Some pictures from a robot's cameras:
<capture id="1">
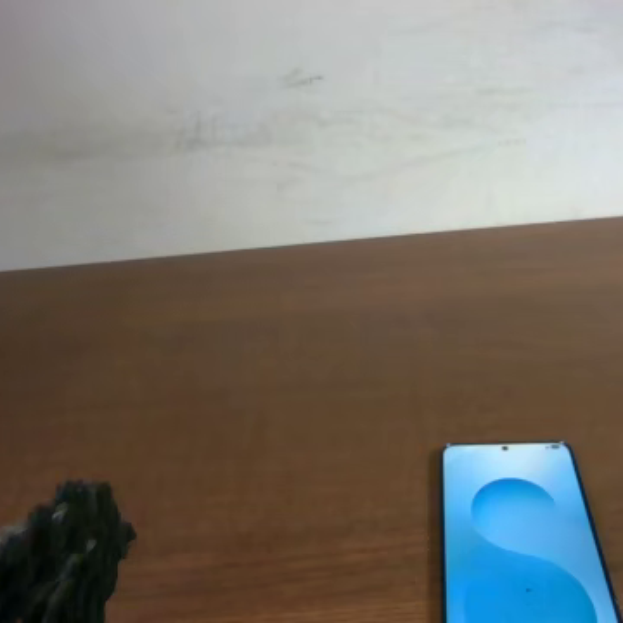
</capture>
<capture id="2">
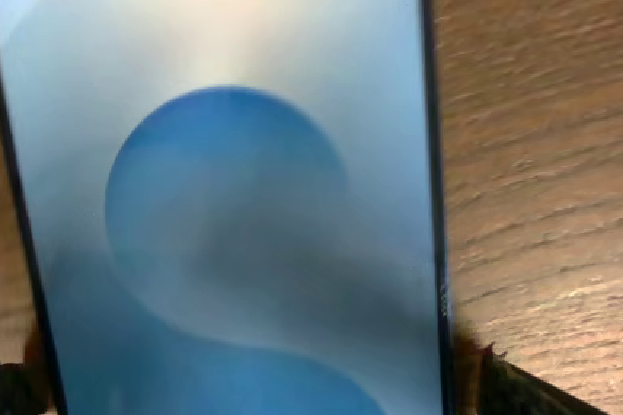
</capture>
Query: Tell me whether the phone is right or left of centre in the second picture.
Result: left
